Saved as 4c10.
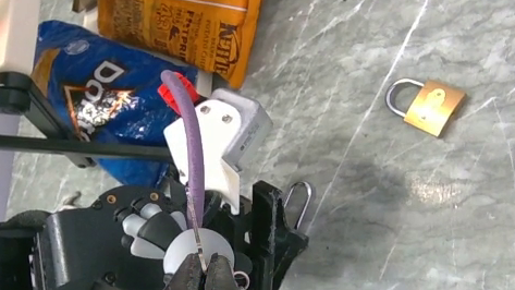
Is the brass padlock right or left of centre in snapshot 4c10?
Right
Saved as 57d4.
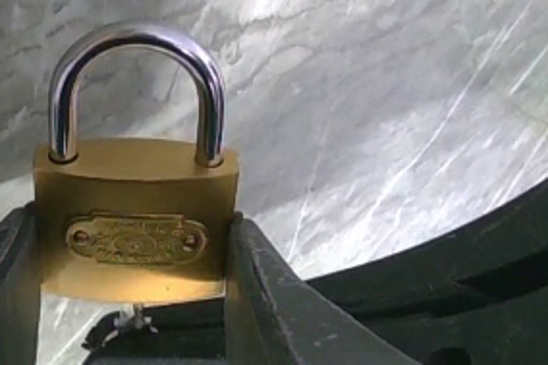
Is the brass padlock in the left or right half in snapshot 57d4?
Left
